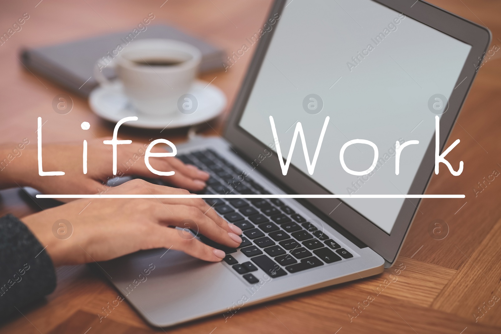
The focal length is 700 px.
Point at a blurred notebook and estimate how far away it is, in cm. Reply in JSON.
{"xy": [93, 48], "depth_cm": 92.3}
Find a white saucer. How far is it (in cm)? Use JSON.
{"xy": [121, 107], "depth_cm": 81.7}
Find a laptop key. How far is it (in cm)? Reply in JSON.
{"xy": [304, 265], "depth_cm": 56.8}
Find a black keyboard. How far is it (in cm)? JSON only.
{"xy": [262, 223], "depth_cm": 61.5}
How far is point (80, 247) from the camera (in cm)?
55.1
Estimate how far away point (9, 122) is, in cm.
79.8
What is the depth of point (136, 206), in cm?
57.3
